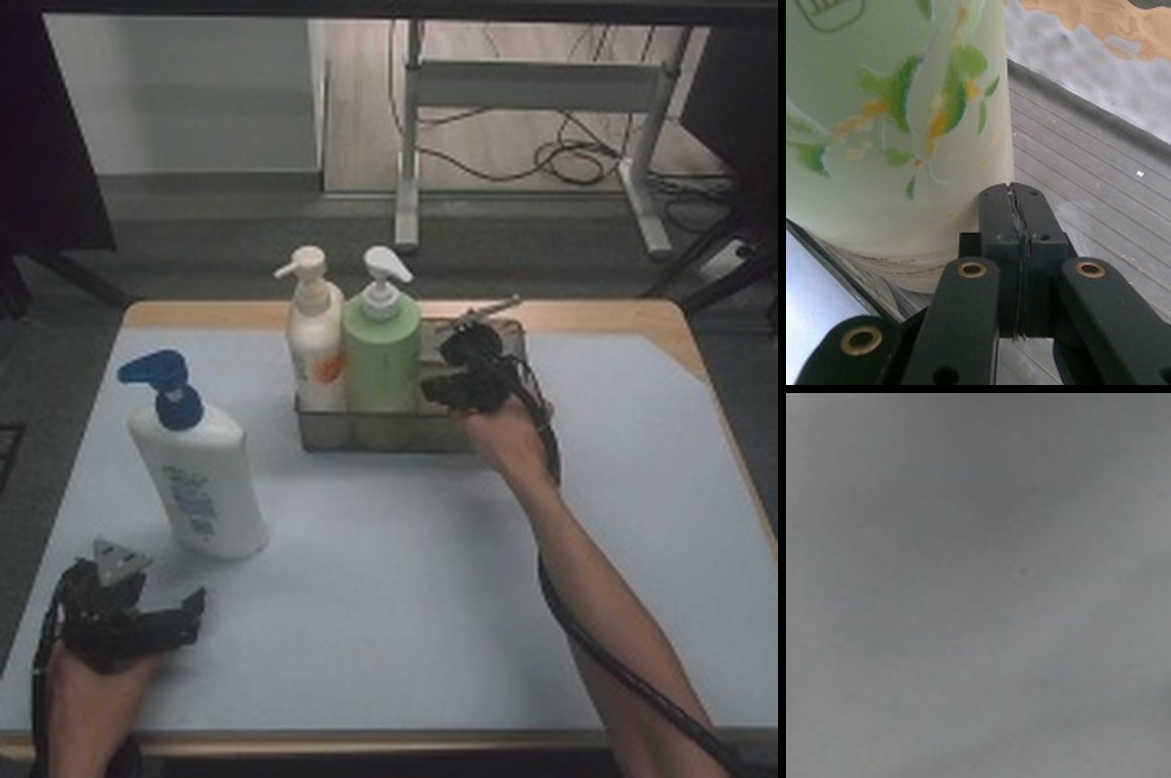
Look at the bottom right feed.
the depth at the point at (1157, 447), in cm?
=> Roughly 12.1 centimetres from the viewpoint.
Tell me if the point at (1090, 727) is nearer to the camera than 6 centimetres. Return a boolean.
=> False
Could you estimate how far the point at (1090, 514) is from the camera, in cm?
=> Around 11.6 centimetres.
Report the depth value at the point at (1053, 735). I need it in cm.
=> Looks like 10.2 centimetres.
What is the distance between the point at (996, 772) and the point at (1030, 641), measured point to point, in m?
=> I get 0.018 metres.
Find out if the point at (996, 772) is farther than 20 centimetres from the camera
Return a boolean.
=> False
